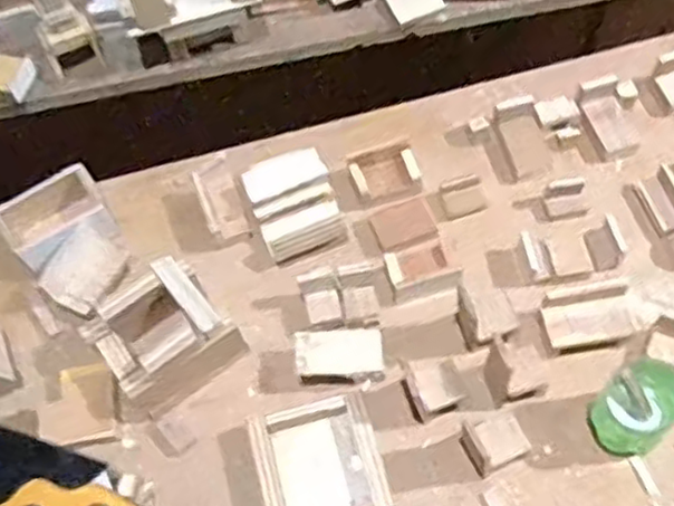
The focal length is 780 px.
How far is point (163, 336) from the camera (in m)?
0.60
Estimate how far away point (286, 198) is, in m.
0.69
